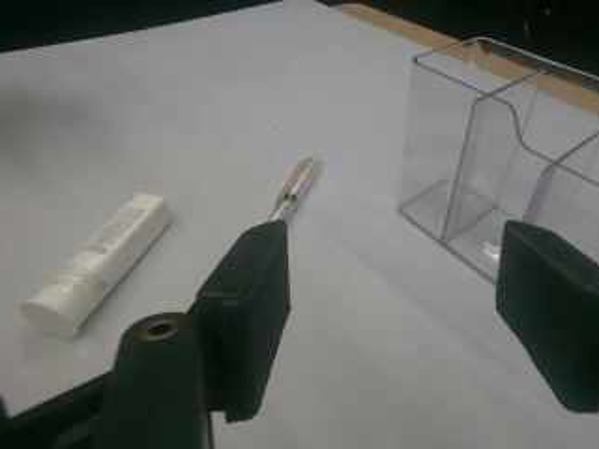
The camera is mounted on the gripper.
[request] Sorting detections by x ascending, would the short white tube come after or before an object sitting exactly at the image centre?
[reply] before
[request] If only the left half of the picture were kept, would the short white tube be cropped out?
[reply] no
